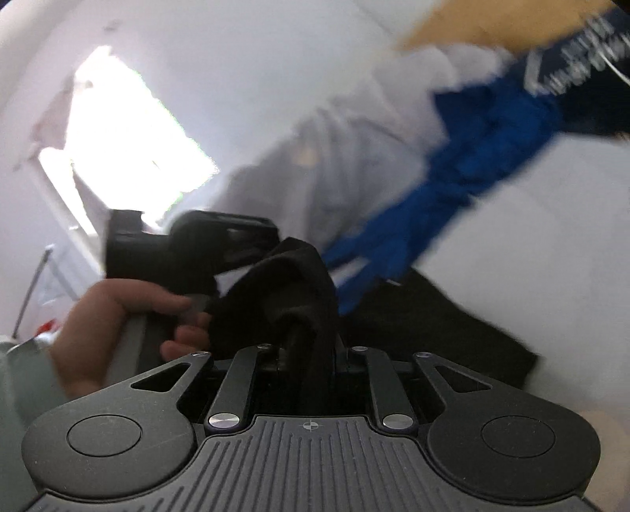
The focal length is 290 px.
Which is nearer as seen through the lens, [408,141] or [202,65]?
[408,141]

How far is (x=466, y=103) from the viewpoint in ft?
1.780

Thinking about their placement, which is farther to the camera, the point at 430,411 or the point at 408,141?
the point at 408,141

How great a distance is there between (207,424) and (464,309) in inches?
9.88

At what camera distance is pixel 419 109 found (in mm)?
614

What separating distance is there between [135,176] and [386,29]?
4.840 feet

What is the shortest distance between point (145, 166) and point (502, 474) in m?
1.632

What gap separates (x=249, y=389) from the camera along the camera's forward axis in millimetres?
69

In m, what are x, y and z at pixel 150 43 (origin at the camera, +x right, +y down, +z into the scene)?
(-0.850, -1.169, 1.063)

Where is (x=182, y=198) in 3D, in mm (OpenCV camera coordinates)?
(-635, -326, 1347)

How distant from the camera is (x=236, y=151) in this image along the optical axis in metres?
1.267

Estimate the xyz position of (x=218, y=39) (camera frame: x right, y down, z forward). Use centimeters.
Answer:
(-45.4, -109.6, 108.8)

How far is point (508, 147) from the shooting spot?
1.188 feet

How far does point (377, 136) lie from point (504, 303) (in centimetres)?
56.8

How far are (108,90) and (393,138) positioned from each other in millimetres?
1541

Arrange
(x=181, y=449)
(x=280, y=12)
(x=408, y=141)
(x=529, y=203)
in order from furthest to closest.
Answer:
(x=280, y=12) → (x=408, y=141) → (x=529, y=203) → (x=181, y=449)

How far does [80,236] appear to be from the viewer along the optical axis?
1.374 metres

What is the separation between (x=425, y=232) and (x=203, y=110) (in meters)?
1.250

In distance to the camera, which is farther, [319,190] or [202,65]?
[202,65]

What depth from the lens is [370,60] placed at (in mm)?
1136

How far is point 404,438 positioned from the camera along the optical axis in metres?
0.051

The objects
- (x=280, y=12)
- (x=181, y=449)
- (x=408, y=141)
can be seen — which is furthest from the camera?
(x=280, y=12)

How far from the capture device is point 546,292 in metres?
0.183
